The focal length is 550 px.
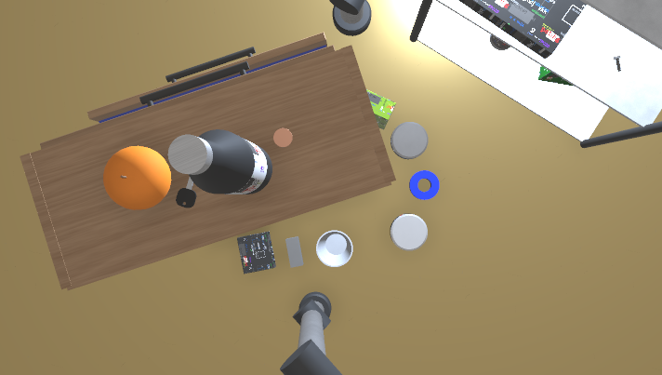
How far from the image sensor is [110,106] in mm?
833

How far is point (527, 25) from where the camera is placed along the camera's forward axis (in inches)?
38.12

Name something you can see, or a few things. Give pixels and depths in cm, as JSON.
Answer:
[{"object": "bottle", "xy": [221, 162], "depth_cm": 46.0}, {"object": "block", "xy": [294, 251], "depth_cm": 126.7}, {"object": "box", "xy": [519, 4], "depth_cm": 96.9}]

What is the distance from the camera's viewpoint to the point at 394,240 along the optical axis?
4.105 ft

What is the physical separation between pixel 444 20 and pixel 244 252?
2.348ft

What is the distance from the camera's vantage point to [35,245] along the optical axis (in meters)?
1.323

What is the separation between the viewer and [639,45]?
99.5 centimetres

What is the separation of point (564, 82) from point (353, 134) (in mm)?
809

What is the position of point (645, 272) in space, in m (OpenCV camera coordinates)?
(0.728, 0.196, 1.260)

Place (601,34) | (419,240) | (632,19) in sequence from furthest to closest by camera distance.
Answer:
1. (419,240)
2. (601,34)
3. (632,19)

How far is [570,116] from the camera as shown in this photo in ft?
4.151

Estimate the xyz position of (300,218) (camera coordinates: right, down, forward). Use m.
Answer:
(-0.072, 0.073, 1.296)

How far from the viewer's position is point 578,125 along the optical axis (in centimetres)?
126.4

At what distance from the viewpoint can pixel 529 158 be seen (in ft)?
4.184

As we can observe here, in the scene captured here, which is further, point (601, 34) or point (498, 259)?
point (498, 259)

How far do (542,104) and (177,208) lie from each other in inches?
37.01

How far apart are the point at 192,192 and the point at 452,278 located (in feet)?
2.632

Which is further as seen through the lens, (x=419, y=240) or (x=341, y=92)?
(x=419, y=240)
